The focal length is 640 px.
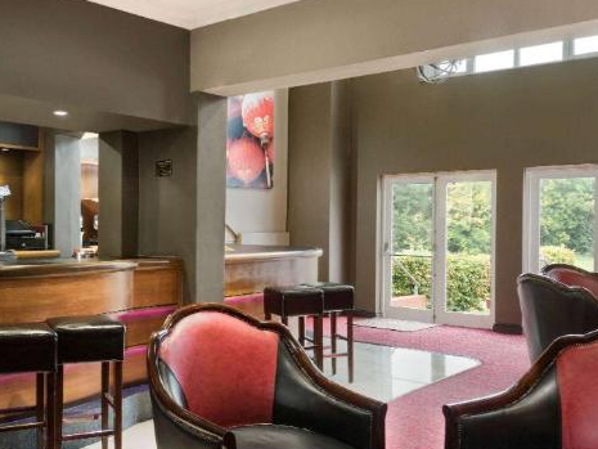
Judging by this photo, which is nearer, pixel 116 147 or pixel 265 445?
pixel 265 445

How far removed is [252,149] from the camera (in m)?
9.61

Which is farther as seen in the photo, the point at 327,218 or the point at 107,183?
the point at 327,218

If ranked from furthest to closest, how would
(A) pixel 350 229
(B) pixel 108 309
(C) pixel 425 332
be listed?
(A) pixel 350 229
(C) pixel 425 332
(B) pixel 108 309

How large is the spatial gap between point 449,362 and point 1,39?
523cm

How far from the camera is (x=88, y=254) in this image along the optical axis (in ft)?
16.8

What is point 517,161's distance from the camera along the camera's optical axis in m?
8.91

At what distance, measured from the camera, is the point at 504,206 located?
29.5ft

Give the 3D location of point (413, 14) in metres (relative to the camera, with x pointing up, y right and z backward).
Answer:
(1.21, 0.64, -3.81)

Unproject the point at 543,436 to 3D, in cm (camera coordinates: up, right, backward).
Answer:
(-89, 101, -283)

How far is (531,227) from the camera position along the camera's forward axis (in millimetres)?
8859

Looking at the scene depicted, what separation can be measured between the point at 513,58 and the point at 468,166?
1545 millimetres

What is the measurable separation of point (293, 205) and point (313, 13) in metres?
6.08

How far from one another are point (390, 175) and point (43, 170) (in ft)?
17.1

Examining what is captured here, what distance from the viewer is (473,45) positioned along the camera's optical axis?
3.69 m

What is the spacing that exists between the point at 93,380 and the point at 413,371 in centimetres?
333

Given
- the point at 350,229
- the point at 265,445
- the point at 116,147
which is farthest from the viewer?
the point at 350,229

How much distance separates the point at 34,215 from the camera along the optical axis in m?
7.03

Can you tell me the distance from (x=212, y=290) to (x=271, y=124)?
5.27 metres

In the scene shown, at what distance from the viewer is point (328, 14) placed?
4173mm

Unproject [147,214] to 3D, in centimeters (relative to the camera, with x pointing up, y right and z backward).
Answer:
(9, -130, -532)

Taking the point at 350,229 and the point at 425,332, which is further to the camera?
the point at 350,229

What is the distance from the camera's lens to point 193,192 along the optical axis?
16.2 ft
